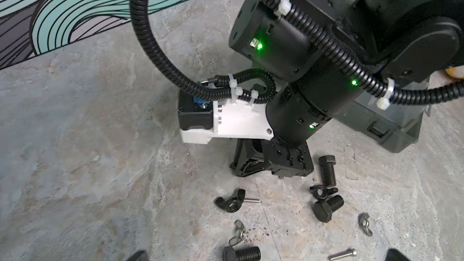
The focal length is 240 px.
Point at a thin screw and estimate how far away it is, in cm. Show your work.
Position in the image: (350, 252)
Opposite edges: (328, 257), (356, 251)
Size in the image = sqrt((356 - 328)**2 + (257 - 251)**2) = 29 px
Actual size ~ 3.7 cm
Distance from the camera = focal length * actual size / size in the image = 240 * 3.7 / 29 = 30.6 cm
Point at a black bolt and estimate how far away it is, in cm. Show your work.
Position in the image: (235, 258)
Opposite edges: (222, 260), (258, 260)
Size in the image = 258 - 222 = 36 px
Actual size ~ 4.0 cm
Distance from the camera = focal length * actual size / size in the image = 240 * 4.0 / 36 = 26.7 cm
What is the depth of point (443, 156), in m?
0.420
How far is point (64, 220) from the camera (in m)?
0.270
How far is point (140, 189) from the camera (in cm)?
30.3
